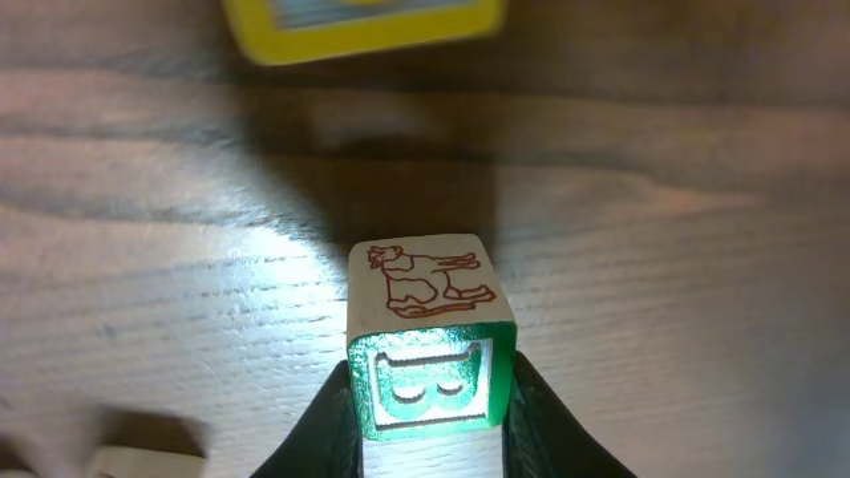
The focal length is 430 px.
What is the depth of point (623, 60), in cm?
8.4
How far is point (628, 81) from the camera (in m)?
0.087
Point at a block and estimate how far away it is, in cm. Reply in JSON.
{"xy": [432, 324], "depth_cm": 7.7}
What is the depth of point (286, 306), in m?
0.105
